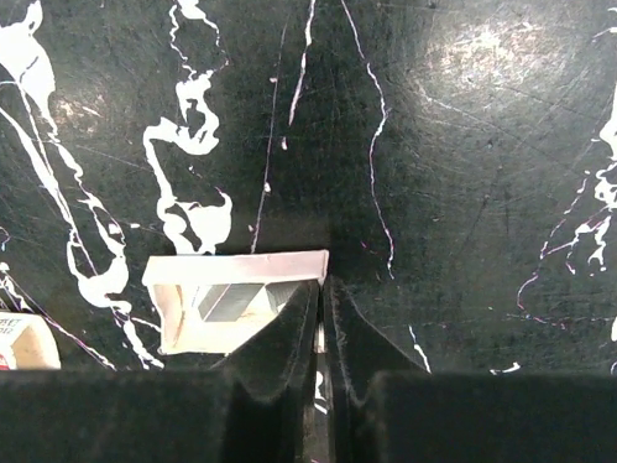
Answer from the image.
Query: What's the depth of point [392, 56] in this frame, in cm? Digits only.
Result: 11.2
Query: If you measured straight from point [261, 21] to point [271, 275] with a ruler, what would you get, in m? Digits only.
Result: 0.069
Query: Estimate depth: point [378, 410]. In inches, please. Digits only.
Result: 1.3
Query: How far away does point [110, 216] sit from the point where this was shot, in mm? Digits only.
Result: 147
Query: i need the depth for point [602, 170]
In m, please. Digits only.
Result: 0.125
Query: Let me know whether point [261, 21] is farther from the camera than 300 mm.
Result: no
